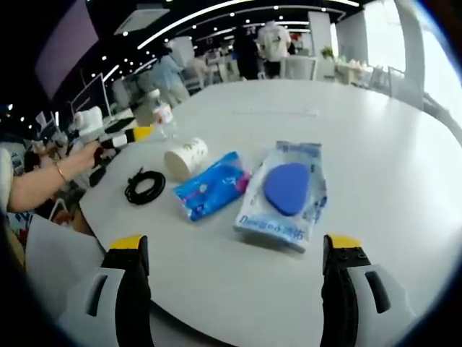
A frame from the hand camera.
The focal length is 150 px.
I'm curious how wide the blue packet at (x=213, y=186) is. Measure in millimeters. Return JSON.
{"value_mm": 67}
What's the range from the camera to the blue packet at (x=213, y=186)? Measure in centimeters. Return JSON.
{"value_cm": 25.4}
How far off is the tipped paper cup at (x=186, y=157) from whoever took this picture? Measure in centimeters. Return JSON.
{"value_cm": 28.4}
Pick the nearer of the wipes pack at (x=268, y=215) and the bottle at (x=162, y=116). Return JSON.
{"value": "wipes pack"}
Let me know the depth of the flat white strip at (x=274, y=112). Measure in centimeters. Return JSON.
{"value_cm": 47.6}
